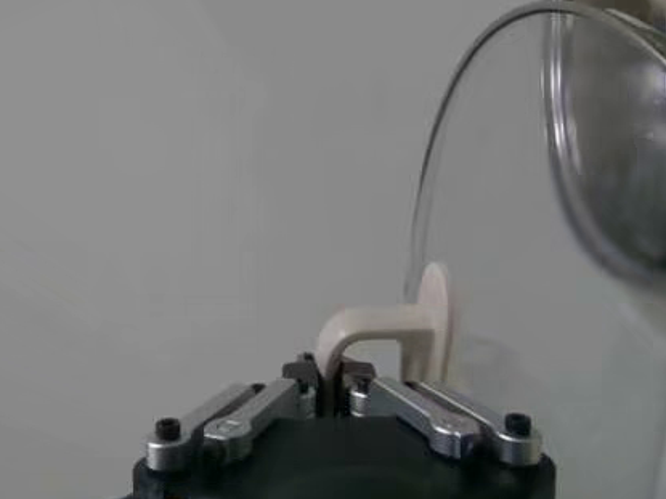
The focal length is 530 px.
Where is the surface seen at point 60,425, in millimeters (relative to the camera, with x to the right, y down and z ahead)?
(-365, 236, 680)

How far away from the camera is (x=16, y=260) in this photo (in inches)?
24.38

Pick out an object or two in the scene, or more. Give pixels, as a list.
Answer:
- glass [533, 361]
- steamer wall [647, 185]

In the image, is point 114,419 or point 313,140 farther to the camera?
point 114,419

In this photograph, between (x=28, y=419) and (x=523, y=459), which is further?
(x=28, y=419)

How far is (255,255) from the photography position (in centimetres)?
59.3

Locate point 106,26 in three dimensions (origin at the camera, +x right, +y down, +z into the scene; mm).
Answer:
(-239, -235, 536)

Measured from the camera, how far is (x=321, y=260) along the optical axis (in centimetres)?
58.7

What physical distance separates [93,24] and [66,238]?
24.3 cm

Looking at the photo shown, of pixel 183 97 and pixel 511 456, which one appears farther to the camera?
pixel 183 97

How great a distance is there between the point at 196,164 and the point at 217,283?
0.138m

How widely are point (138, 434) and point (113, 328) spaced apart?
149mm

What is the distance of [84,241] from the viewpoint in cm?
60.5

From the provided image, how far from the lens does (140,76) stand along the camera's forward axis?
548 mm

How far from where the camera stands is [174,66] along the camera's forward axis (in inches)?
21.33

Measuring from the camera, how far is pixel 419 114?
536 millimetres

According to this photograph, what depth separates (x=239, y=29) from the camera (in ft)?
1.727

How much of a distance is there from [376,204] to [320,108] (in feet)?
0.381
